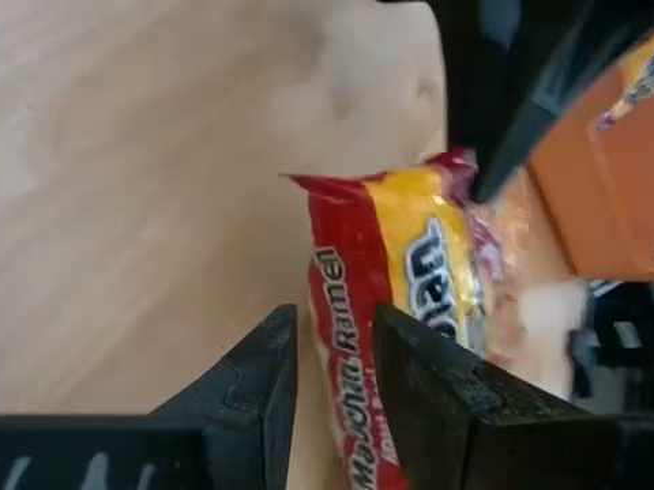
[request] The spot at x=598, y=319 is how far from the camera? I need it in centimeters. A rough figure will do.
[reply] 57 cm
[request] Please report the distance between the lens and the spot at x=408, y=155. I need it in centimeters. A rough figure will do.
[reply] 25 cm
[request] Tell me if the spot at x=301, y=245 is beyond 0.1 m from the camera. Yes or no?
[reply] Yes
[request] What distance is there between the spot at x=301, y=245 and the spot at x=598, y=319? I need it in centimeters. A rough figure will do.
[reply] 53 cm
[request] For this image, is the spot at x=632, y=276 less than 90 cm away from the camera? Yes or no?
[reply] Yes
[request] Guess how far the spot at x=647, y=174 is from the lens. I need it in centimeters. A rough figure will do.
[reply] 42 cm
